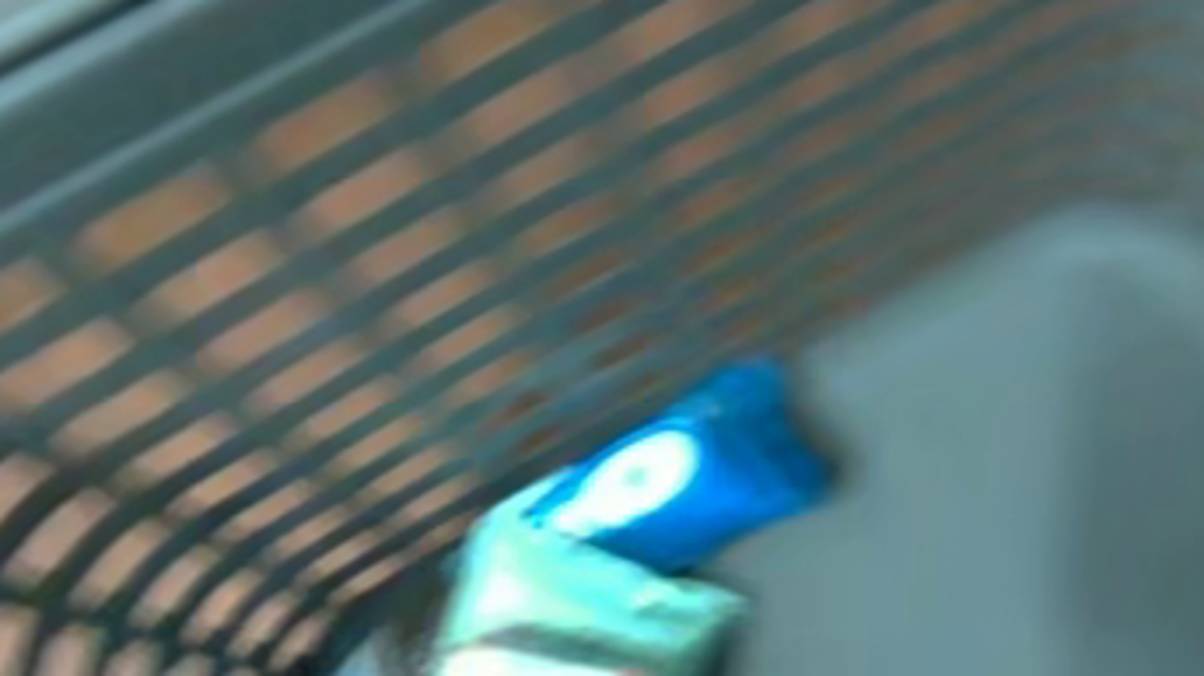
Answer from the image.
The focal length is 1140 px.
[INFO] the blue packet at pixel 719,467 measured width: 4.7 cm
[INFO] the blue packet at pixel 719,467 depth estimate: 35.2 cm
